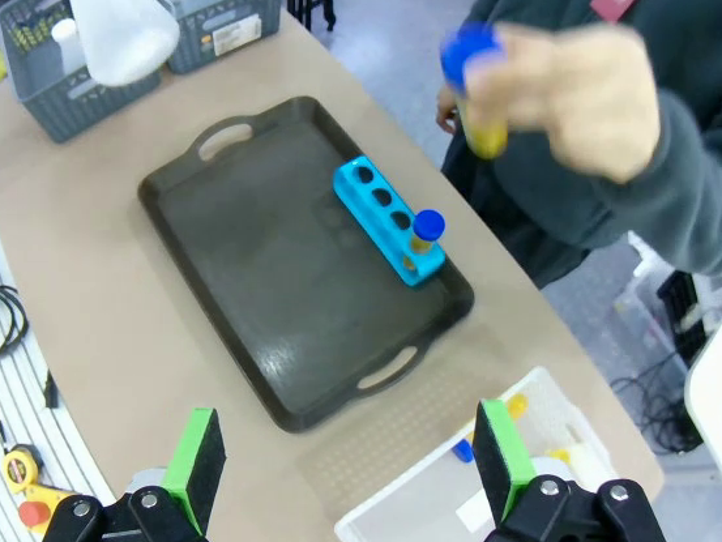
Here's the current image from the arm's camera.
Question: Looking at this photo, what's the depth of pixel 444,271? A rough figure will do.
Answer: 59 centimetres.

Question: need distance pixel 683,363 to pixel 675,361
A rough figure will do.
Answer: 6 centimetres.

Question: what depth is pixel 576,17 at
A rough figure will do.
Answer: 45 centimetres.

